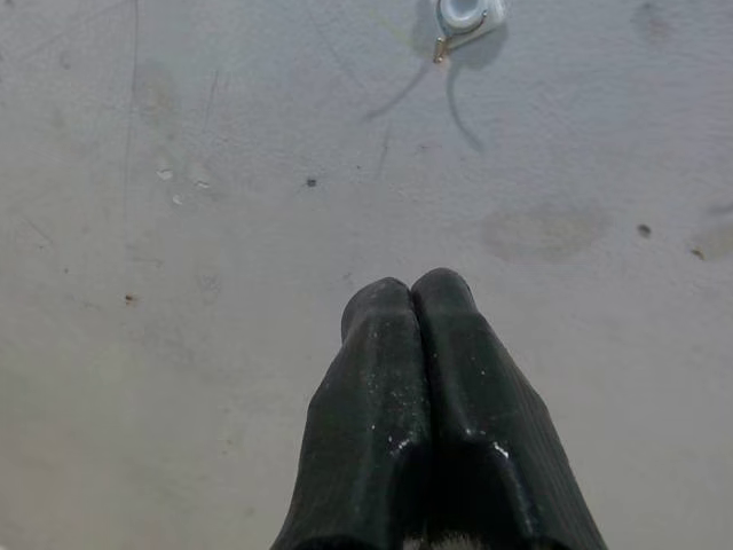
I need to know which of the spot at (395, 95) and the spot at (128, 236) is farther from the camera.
The spot at (128, 236).

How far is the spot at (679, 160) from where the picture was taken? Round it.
31 centimetres.

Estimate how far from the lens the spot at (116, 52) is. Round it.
45 centimetres.

